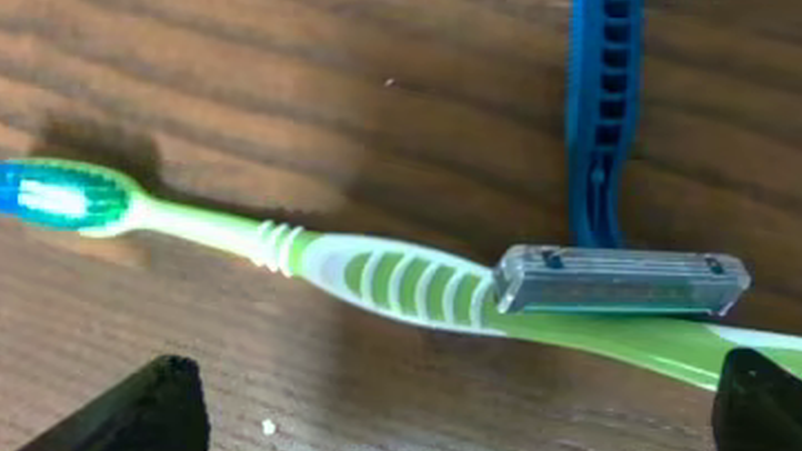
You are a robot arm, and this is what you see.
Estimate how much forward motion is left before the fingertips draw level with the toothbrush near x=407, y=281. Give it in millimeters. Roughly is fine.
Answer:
Approximately 30 millimeters
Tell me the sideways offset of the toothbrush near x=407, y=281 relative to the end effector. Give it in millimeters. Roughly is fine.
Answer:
Left by 5 millimeters
